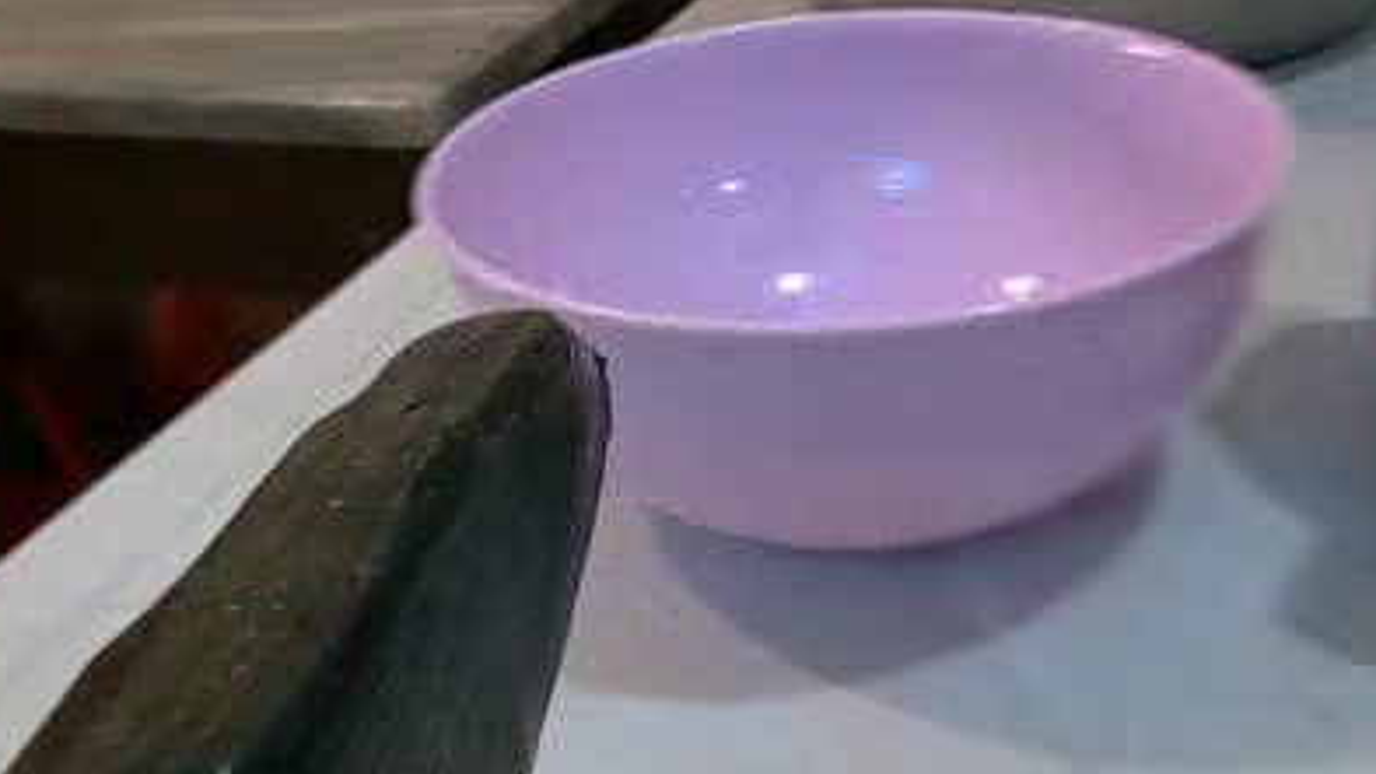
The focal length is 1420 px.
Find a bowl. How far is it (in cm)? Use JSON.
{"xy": [898, 274], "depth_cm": 29.9}
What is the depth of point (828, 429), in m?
0.19
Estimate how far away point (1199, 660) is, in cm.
21.7
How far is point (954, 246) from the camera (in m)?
0.30
